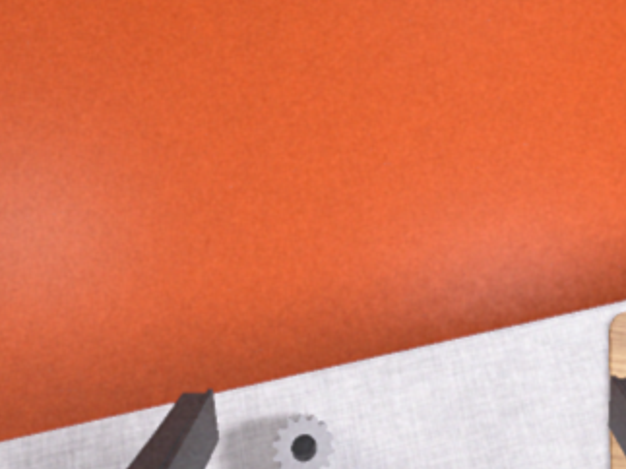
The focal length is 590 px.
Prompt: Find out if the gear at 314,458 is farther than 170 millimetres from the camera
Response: yes

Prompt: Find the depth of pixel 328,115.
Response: 1170 millimetres

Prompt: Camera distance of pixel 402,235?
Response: 1117 millimetres

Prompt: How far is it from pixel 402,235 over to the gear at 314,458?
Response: 910 millimetres

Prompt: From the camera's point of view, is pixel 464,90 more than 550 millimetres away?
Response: yes

